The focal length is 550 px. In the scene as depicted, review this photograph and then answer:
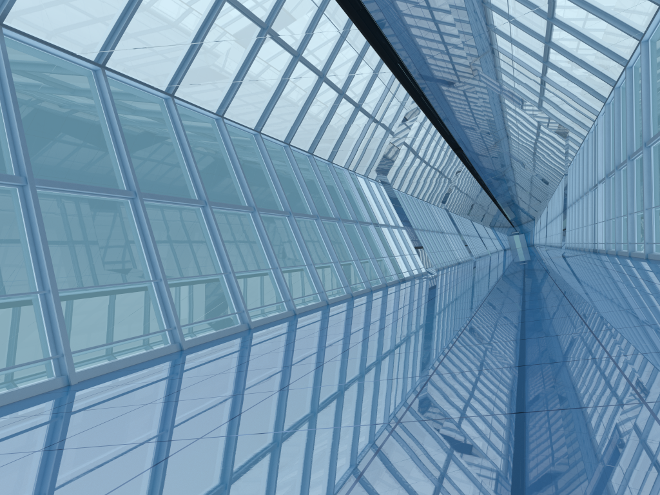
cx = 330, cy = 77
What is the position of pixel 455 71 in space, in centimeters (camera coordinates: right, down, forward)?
(224, -11, 974)

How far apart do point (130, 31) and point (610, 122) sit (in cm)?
1531

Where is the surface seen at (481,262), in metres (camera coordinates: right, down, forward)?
(8.93, 10.85, 32.09)

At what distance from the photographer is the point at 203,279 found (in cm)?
3540

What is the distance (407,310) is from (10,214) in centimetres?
4780

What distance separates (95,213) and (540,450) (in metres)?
46.5

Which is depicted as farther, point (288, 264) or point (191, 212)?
point (191, 212)

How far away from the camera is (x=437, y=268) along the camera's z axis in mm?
29110

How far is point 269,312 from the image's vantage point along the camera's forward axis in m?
31.3

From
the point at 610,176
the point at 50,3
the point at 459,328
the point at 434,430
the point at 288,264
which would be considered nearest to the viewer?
the point at 434,430

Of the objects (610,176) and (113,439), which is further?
(610,176)

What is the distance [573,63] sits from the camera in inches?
470

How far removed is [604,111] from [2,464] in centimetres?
1815

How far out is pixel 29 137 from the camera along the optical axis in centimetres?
4776

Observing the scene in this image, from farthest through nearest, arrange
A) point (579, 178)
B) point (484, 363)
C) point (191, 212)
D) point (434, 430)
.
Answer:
point (191, 212) → point (579, 178) → point (484, 363) → point (434, 430)

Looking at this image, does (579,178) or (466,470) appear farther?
(579,178)

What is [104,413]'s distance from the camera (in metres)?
3.73

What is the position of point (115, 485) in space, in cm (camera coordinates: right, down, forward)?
(-86, 163, 217)

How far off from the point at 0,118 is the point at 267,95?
47.5 m

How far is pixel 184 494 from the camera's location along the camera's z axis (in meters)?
1.96

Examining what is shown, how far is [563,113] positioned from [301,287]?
19.3 meters

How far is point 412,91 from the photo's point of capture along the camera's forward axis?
10.5 m

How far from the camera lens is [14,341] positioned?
139 feet
